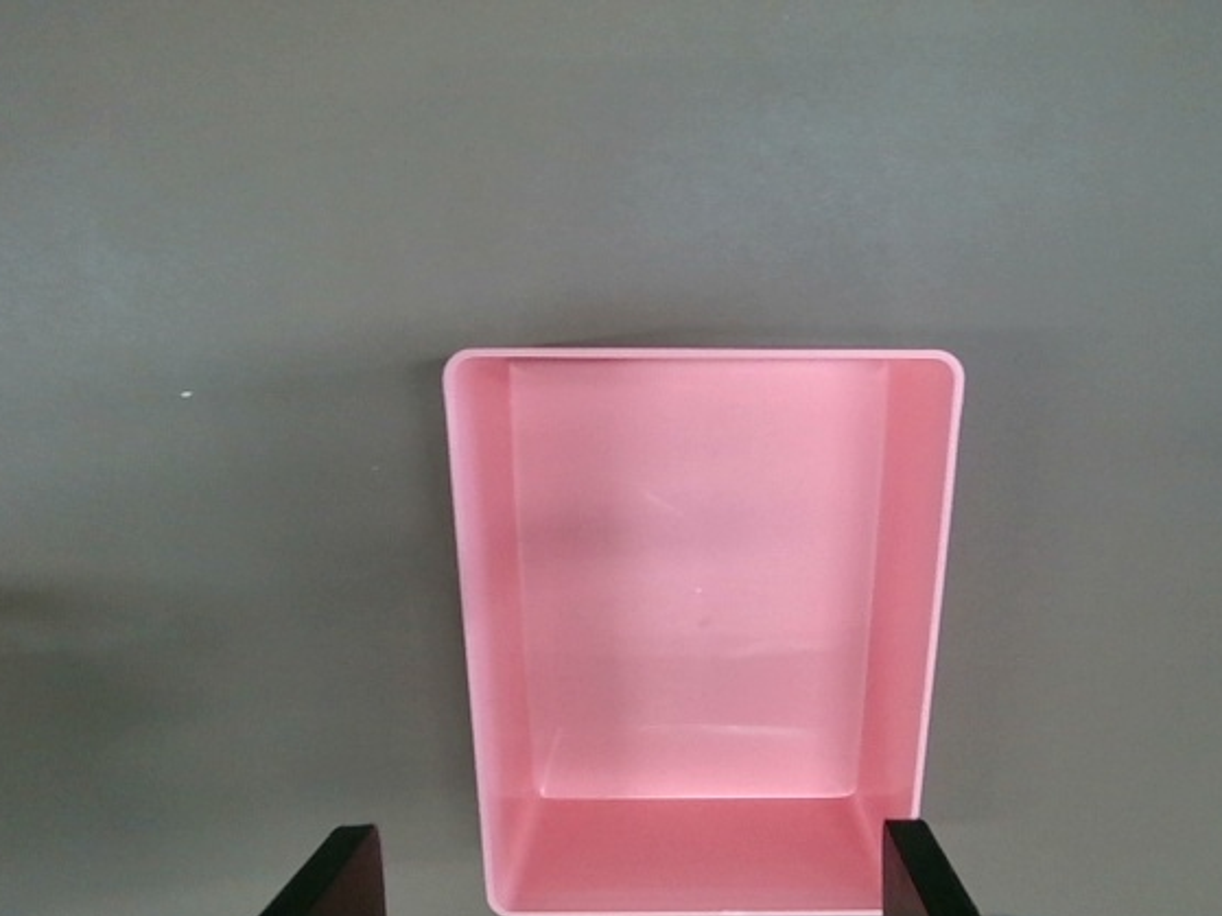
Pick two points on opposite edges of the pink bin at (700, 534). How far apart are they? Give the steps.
Physical size ≈ 32.5 cm
Edge pixels: (702, 350), (702, 914)
Apparent size = 914 - 350 = 564 px
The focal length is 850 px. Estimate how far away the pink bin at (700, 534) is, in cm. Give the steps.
Depth = focal length * physical size / apparent size = 850 * 32.5 / 564 = 49.0 cm
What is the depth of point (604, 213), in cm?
45.8
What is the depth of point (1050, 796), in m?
0.578
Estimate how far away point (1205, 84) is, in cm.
44.2
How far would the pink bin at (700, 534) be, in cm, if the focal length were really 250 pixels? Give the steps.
Depth = focal length * physical size / apparent size = 250 * 32.5 / 564 = 14.4 cm
